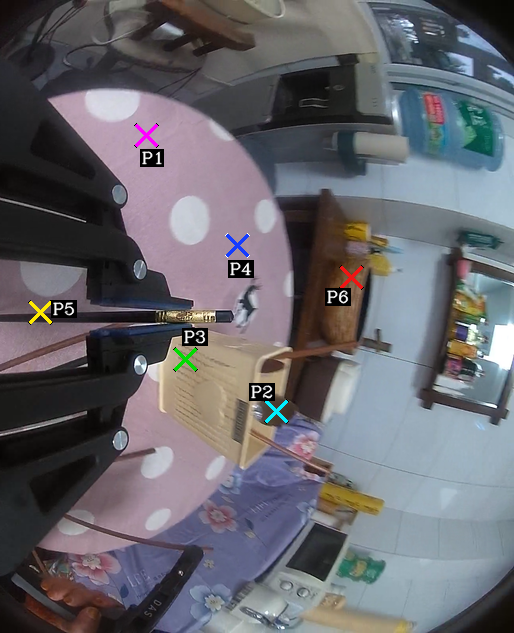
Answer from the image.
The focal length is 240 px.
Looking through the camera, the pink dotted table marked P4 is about 401 mm away.
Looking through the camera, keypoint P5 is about 168 mm away.
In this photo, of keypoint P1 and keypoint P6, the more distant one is keypoint P6.
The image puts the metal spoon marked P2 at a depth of 272 mm.
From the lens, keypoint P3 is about 283 mm away.
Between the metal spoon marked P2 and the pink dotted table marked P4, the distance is 272 mm.
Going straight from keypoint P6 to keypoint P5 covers 825 mm.
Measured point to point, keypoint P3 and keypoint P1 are 281 mm apart.
